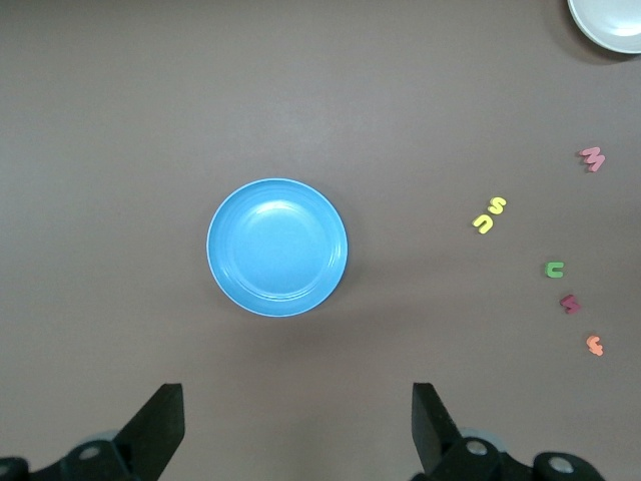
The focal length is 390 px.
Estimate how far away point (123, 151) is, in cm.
54.7
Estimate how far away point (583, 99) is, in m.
0.547
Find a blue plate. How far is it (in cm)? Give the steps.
Pixel: (276, 237)
Edge pixels: (206, 247), (347, 247)
Apparent size = 347 - 206 = 141 px
Real size ≈ 19.7 cm
Distance from the camera = focal length · real size / apparent size = 390 · 19.7 / 141 = 54.5 cm
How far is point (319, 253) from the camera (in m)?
0.563
